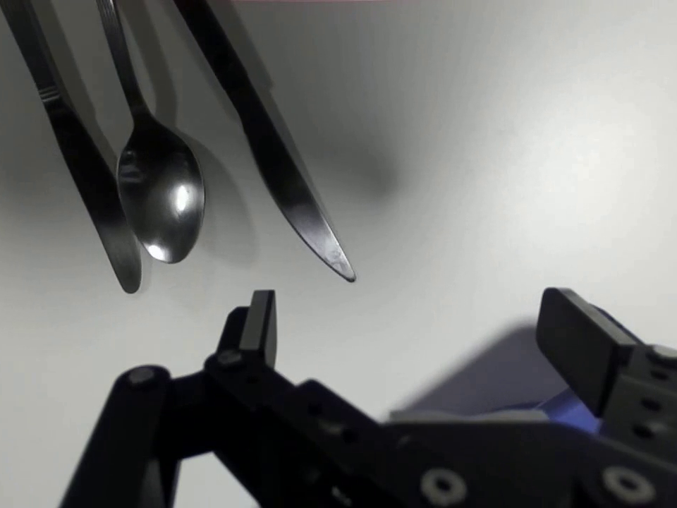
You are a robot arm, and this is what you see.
At what distance from the camera does the point at <95, 379> appear? Reply in plain English. -> The point at <95, 379> sits 27.1 cm from the camera.
Tell me if the spoon at <163, 190> is beyond 9.3 cm from the camera. -> yes
Please tell me the depth of the point at <115, 372> as seen from the camera. Reply in plain English. -> Relative to the camera, the point at <115, 372> sits at a depth of 27.0 cm.
Identify whichever of the point at <551, 156> and the point at <597, 334> lies farther from the camera. Reply in plain English. -> Depth comparison of the point at <551, 156> and the point at <597, 334>: the farther is the point at <551, 156>.
At what distance from the camera does the point at <665, 456> appear? Reply in plain English. -> The estimated depth of the point at <665, 456> from the camera is 8.1 cm.
the camera and the point at <56, 230> more than 10 cm apart? -> yes
Quick check: how far is the spoon at <163, 190> from the point at <56, 230>? Reply in plain English. -> In the real scene, the spoon at <163, 190> and the point at <56, 230> are separated by 7.0 cm, point to point.
What distance separates the point at <422, 486> from the camera? Reply in plain English. -> The distance between the lens and the point at <422, 486> is 7.2 cm.
